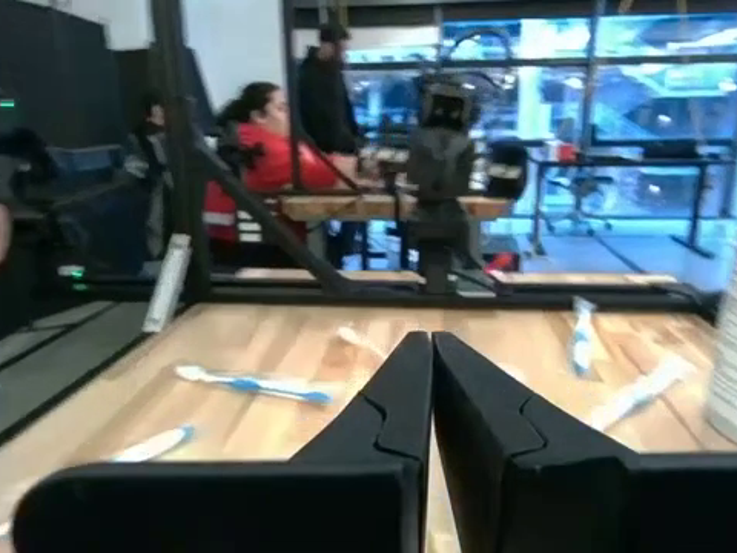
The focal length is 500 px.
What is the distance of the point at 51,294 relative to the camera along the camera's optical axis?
2.644 ft

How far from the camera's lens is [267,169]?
195.8 cm

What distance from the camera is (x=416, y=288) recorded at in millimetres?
755

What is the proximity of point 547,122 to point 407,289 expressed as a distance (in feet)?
13.383

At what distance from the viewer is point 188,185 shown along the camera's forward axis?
0.720 m

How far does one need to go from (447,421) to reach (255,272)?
0.843 meters

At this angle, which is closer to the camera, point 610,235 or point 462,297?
point 462,297

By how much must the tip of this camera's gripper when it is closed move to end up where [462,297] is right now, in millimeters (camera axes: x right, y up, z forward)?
(120, -12, 604)

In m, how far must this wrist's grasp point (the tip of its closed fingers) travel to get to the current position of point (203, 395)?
0.450

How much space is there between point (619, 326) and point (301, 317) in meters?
0.426

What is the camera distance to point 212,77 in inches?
143.28

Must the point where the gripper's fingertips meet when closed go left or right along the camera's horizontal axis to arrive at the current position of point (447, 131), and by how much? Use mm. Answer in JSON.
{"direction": "right", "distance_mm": 70}

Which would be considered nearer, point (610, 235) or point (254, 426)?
point (254, 426)

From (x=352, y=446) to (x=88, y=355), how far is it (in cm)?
64.3

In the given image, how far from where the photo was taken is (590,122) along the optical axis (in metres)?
4.224

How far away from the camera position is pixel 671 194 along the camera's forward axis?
420.3 cm

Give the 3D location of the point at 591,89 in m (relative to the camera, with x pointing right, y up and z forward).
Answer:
(1.932, 1.613, 4.201)

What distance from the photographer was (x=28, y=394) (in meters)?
0.520

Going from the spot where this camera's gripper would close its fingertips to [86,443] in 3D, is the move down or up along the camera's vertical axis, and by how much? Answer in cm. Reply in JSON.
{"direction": "down", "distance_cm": 12.5}

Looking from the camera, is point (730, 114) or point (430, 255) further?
point (730, 114)

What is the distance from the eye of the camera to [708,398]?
42.8cm

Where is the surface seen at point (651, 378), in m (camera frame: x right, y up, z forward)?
(0.294, -0.106, 0.503)

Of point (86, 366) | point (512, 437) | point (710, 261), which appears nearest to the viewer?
point (512, 437)

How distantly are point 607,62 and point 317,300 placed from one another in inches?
173.68

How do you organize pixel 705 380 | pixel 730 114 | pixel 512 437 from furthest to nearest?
pixel 730 114 > pixel 705 380 > pixel 512 437

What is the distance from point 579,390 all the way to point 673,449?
4.16 inches

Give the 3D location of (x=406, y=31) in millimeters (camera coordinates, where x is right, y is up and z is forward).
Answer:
(313, 2022, 4087)
